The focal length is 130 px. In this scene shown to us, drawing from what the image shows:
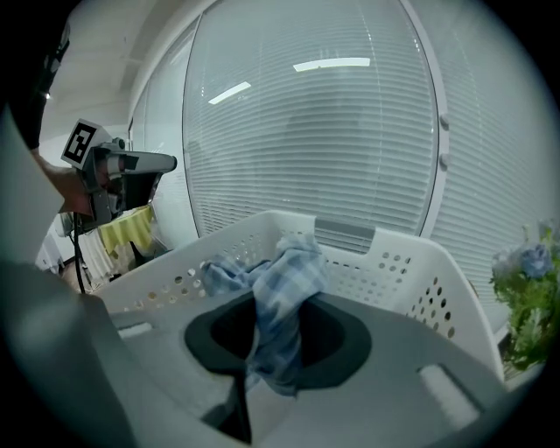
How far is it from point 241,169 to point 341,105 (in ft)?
1.340

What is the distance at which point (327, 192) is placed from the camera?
0.389m

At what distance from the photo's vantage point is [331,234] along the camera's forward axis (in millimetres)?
426

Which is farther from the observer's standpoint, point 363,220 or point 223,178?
point 223,178

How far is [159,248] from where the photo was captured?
4.837ft

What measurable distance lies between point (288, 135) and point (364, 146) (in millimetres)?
231

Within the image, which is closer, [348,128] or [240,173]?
[348,128]

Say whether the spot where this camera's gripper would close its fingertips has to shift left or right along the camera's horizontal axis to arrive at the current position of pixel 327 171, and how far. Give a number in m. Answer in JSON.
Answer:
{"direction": "right", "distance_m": 0.147}

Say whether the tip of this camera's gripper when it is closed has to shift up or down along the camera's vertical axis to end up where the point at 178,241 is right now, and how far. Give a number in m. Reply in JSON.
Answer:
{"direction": "down", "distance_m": 0.140}

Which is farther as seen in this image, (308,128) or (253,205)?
(253,205)

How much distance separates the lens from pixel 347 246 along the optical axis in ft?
1.352

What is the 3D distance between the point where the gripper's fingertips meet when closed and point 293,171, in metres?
0.378

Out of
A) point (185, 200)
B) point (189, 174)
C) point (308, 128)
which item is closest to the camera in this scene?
point (308, 128)

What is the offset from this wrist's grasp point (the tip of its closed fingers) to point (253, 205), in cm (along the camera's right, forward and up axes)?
(-10.5, 42.3, 12.0)

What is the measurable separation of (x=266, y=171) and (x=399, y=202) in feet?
1.434

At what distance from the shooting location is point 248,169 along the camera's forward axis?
48.1cm

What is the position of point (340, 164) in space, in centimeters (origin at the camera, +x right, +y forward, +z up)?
(17.3, 34.4, 16.6)

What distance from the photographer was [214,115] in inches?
18.21

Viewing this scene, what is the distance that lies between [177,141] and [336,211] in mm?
977

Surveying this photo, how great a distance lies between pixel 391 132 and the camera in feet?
0.818

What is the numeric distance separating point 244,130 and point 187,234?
87.1 centimetres

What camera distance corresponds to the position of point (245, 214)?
56.6 cm

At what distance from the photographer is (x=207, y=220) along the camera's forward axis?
0.714 m

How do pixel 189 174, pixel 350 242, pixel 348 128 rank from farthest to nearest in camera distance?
1. pixel 189 174
2. pixel 350 242
3. pixel 348 128

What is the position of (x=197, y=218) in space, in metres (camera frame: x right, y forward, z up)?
(-0.528, 0.754, 0.021)

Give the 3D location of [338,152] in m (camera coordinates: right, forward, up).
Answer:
(0.164, 0.336, 0.198)

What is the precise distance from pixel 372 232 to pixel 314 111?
40.8 centimetres
